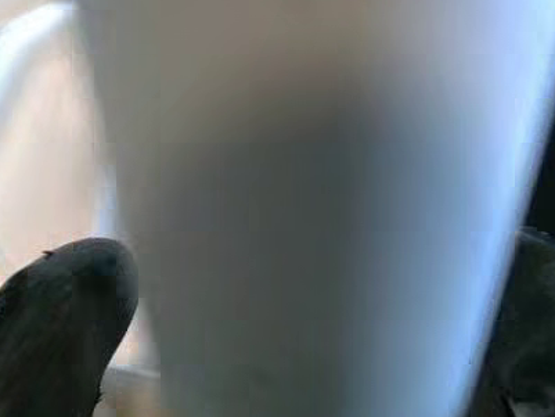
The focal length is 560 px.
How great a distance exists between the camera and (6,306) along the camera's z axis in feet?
0.217

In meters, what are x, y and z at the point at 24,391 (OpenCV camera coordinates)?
(-0.029, 0.021, 0.062)

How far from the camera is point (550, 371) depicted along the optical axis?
0.066m

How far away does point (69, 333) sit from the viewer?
0.071 metres

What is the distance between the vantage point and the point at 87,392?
7.5 cm

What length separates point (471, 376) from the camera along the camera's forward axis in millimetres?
71

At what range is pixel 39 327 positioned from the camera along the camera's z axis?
66mm

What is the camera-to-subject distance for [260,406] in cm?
6.1

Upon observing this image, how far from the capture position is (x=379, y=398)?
2.41 inches

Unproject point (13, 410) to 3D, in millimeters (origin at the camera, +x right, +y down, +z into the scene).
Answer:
(-29, 22, 60)

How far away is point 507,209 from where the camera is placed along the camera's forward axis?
65 mm
